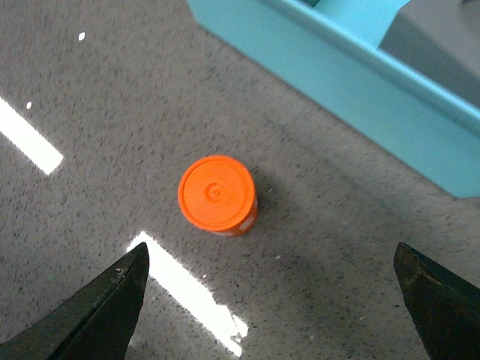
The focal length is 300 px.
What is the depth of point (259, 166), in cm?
26.2
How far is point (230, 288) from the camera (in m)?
0.24
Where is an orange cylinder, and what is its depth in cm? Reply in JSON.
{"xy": [217, 195], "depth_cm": 17.5}
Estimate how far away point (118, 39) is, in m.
0.31
